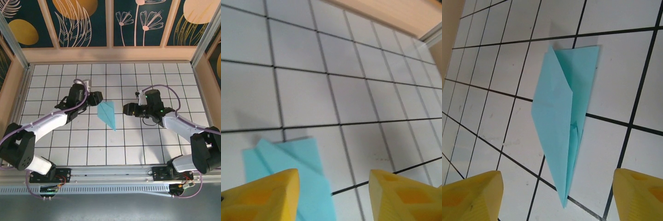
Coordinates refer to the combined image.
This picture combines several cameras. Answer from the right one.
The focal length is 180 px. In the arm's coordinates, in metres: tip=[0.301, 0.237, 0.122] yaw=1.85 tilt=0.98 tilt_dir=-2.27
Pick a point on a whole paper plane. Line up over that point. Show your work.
Whole paper plane: pixel (562, 125)
Where the gripper would land: (631, 172)
Error right in the image: about -0.079 m
Error up in the image: about 0.059 m
Image right, in the arm's axes = (cos(yaw), sin(yaw)) = (cos(1.85), sin(1.85)) = (-0.276, 0.961)
Image up, in the arm's axes = (-sin(yaw), cos(yaw)) = (-0.961, -0.276)
Move = error right * image right + error up * image up = -0.079 * (-0.276, 0.961) + 0.059 * (-0.961, -0.276) = (-0.035, -0.092) m
Goal = tip + move = (0.301, 0.237) + (-0.035, -0.092) = (0.266, 0.145) m
Length of the move = sqrt((-0.035)^2 + (-0.092)^2) = 0.098 m
Lined up to begin with (within 0.02 m)? 0.098 >= 0.02, so no
